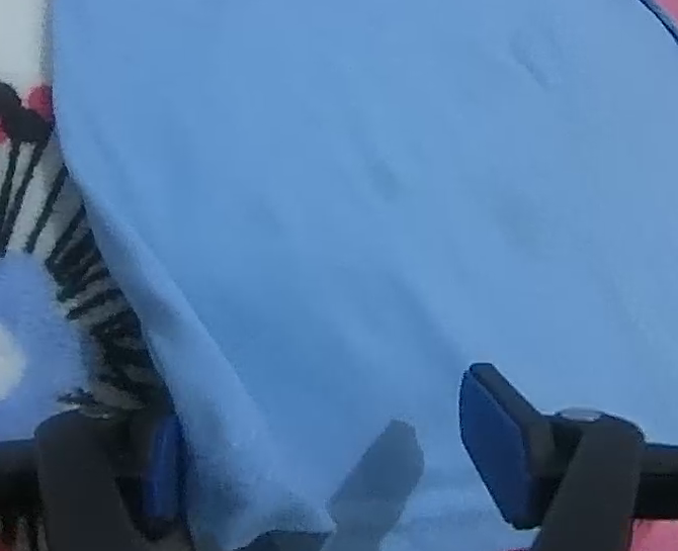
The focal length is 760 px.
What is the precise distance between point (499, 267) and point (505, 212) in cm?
2.5

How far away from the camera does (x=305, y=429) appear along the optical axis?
0.16m

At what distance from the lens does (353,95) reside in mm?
227

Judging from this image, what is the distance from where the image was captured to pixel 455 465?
0.19 meters

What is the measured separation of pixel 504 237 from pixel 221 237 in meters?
0.10

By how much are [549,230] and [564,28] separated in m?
0.17

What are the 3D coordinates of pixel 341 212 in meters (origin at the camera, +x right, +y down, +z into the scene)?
(0.001, -0.016, 0.198)

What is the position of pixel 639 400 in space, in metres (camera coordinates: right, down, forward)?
(0.103, 0.045, 0.245)

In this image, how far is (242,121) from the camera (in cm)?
19.2

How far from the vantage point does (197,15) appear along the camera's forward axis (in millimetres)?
201

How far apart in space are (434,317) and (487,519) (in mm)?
56

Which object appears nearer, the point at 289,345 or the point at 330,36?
the point at 289,345

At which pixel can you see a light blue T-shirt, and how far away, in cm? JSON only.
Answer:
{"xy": [359, 77], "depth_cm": 23.4}

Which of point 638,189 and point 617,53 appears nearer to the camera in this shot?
point 638,189

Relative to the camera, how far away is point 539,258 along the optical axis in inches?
9.67

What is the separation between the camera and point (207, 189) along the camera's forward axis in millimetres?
174

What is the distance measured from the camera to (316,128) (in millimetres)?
208

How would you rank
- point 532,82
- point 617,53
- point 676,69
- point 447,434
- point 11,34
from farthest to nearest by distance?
point 676,69, point 617,53, point 532,82, point 447,434, point 11,34
